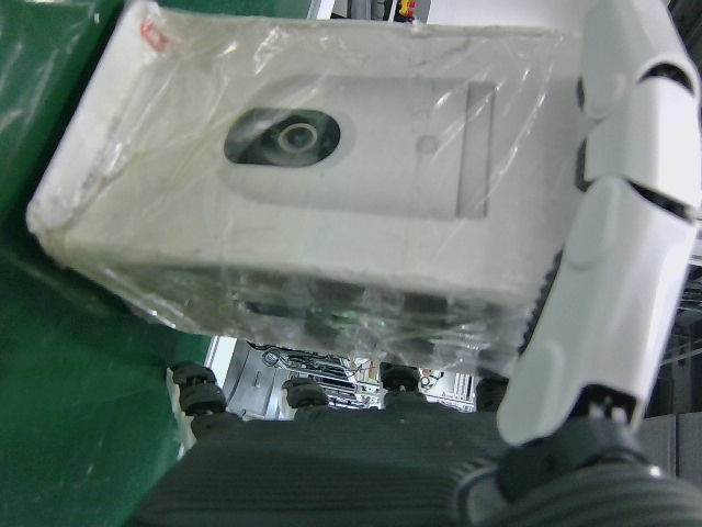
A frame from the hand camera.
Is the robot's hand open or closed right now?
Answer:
Partly open, around an object.
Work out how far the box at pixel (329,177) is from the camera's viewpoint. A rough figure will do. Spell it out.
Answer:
one hundred forty-five millimetres
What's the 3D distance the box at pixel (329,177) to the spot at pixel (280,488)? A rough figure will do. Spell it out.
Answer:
eighty-five millimetres
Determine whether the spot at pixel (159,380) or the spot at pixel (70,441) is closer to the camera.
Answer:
the spot at pixel (70,441)
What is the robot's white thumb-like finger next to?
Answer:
It is next to a white box wrapped in clear plastic.
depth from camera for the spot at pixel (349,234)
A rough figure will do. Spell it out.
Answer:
one hundred thirty-eight millimetres
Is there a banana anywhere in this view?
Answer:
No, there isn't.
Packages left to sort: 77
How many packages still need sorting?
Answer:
There are 77 packages left to sort.
